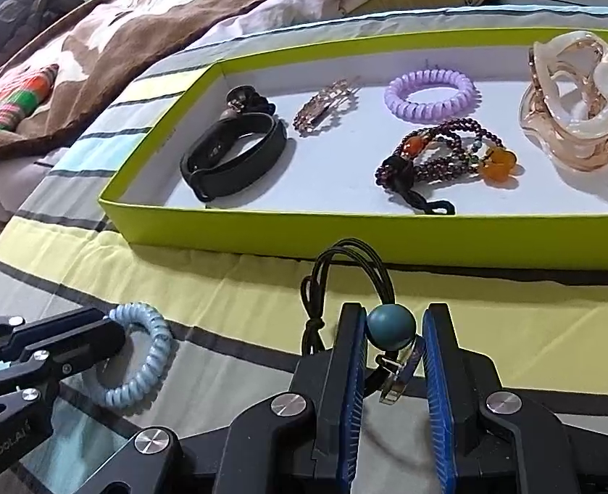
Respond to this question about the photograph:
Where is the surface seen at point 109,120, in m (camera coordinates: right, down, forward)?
(-0.198, -0.119, 0.402)

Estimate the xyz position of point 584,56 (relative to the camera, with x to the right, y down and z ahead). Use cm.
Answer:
(14.1, -9.7, 18.0)

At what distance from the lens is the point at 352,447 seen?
7.6 centimetres

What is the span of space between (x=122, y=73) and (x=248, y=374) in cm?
61.7

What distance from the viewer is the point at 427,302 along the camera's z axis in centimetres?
16.4

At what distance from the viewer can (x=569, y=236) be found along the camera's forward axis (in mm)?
133

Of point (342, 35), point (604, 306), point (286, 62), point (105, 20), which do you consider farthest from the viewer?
point (105, 20)

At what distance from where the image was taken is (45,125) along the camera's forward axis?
2.149 feet

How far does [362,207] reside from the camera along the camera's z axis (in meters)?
0.206

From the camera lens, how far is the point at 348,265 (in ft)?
0.618

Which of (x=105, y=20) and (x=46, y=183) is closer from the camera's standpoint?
(x=46, y=183)

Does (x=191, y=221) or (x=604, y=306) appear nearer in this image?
(x=604, y=306)

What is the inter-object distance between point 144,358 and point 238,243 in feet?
0.231

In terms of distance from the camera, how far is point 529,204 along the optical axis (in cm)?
17.4

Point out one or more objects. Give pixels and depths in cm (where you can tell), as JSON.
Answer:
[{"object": "purple hair tie", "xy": [430, 95]}, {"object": "gold clip", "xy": [324, 104], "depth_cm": 26.8}, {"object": "bead bracelet", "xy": [444, 159]}, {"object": "black cord necklace", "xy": [353, 278]}, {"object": "bed", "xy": [117, 25]}, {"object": "black band", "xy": [233, 155]}]

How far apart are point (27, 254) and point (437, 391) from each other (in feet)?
1.048

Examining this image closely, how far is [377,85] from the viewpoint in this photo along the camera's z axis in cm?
27.3

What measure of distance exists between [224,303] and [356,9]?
74.3 cm
